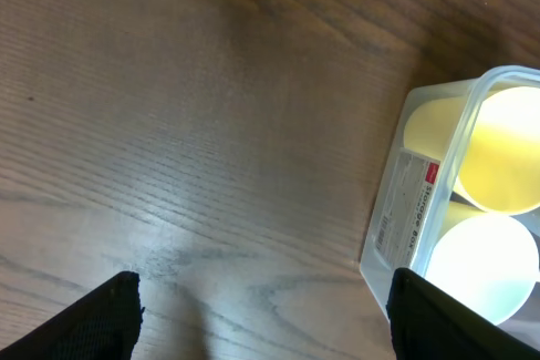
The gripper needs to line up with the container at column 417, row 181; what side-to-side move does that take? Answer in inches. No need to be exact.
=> 4 right
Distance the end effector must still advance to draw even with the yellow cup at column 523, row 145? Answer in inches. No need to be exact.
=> 5
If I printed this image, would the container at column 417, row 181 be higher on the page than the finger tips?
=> yes
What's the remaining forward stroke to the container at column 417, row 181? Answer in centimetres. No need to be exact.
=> 13
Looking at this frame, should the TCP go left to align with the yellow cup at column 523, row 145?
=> no
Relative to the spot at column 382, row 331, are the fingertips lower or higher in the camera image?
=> higher
